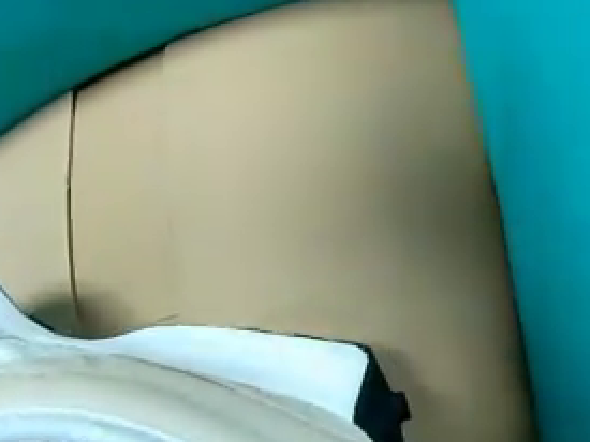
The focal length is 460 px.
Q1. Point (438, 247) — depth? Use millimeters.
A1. 172 mm

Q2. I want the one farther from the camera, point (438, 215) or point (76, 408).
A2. point (438, 215)

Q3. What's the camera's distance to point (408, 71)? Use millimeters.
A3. 192 mm

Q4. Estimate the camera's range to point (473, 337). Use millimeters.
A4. 161 mm

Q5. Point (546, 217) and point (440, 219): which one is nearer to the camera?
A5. point (546, 217)

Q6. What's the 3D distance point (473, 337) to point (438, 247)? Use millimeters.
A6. 38 mm

